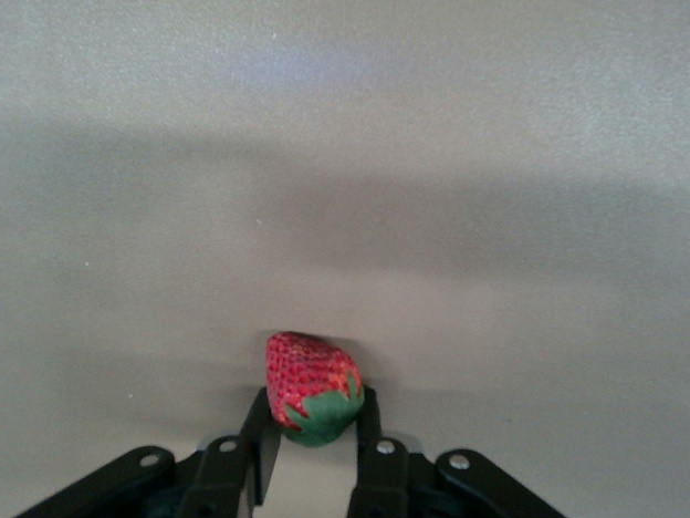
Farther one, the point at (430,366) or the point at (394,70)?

point at (430,366)

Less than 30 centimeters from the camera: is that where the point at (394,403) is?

yes

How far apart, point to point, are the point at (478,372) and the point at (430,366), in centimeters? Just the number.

1.7

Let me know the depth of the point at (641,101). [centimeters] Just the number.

12.7

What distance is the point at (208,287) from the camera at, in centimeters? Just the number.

14.7

